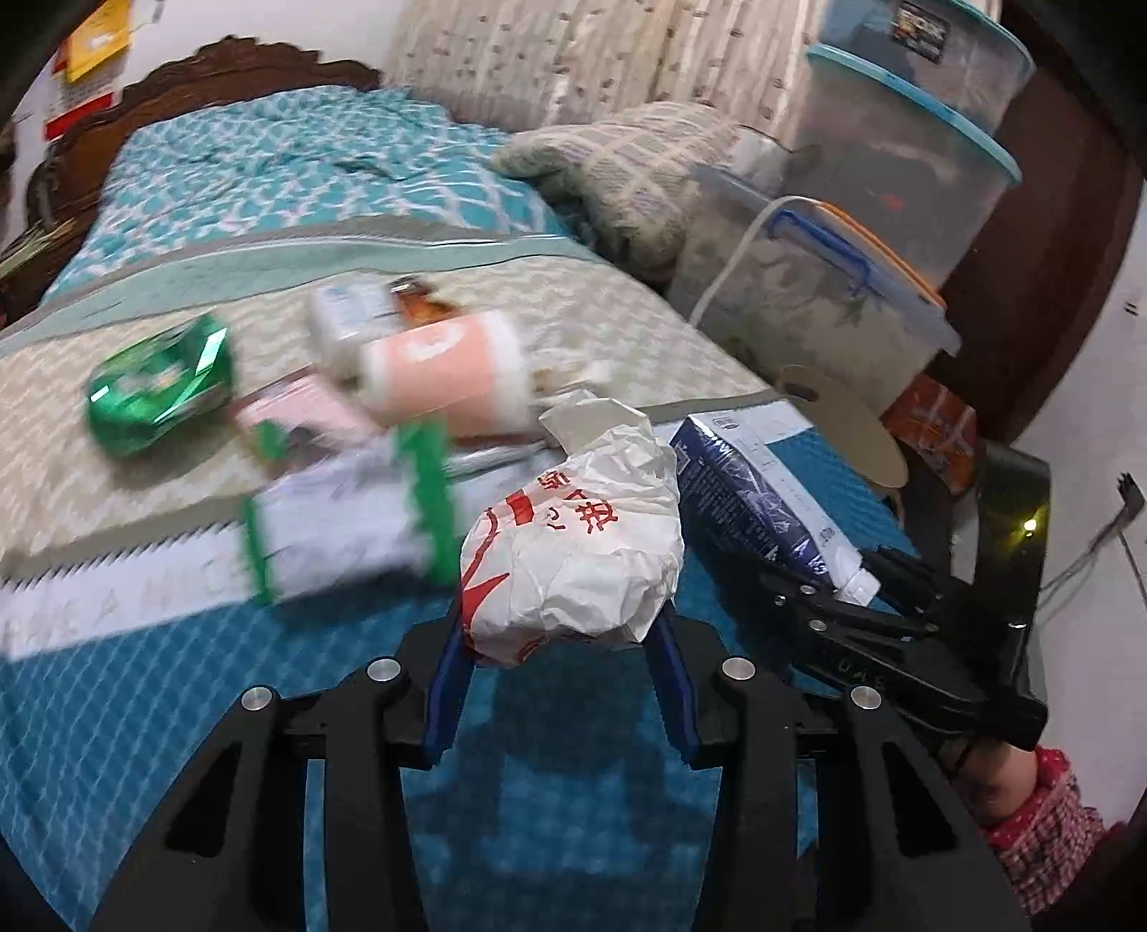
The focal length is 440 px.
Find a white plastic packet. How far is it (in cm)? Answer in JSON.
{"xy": [579, 555], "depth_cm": 9.6}
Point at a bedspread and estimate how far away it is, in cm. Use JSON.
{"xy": [312, 153], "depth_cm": 80.0}
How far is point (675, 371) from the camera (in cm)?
38.2
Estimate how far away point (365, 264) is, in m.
0.40
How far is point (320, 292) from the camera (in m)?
0.26
